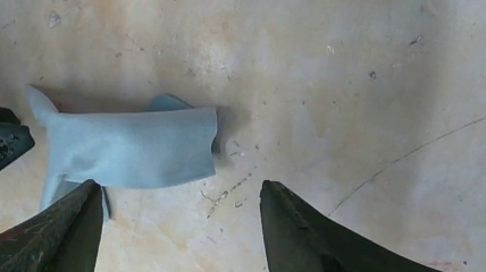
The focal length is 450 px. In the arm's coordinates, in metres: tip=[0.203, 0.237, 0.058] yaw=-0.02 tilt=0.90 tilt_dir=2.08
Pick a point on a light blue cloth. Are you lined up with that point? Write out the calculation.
Light blue cloth: at (156, 147)
Spot straight below the gripper: (246, 163)
Offset right in the picture ≈ -0.031 m
Offset up in the picture ≈ 0.006 m
Picture right, in the arm's axes = (cos(yaw), sin(yaw)) = (cos(-0.02), sin(-0.02)) = (1.000, -0.020)
Picture up, in the arm's axes = (-sin(yaw), cos(yaw)) = (0.020, 1.000)
Move = offset right * picture right + offset up * picture up = -0.031 * (1.000, -0.020) + 0.006 * (0.020, 1.000) = (-0.031, 0.007) m
Goal = tip + move = (0.203, 0.237) + (-0.031, 0.007) = (0.172, 0.244) m
Length of the move = sqrt((-0.031)^2 + 0.007^2) = 0.032 m
Lined up (within 0.02 m)? 0.032 >= 0.02, so no
